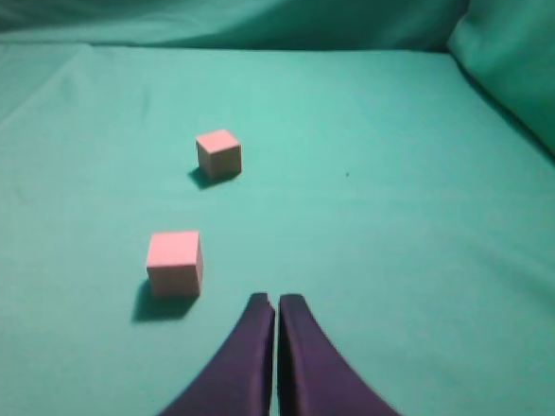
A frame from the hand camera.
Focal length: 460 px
The direct distance between the spot at (313,130) and the blocks at (173,260) works out to 23.6cm.
The camera is separated from the blocks at (173,260) by 27.7cm.
The spot at (160,92) sits 53.9cm from the camera.
The spot at (80,240) appears at a camera distance of 34.2cm.
The z-distance from the camera to the spot at (38,330) is 28.1cm.
In camera coordinates, the spot at (341,152) has a depth of 42.6cm.
From the spot at (80,240) to the spot at (38,330) it is 7.8cm.
In the real scene, the spot at (160,92) and the spot at (11,156) are separated by 17.5cm, point to point.
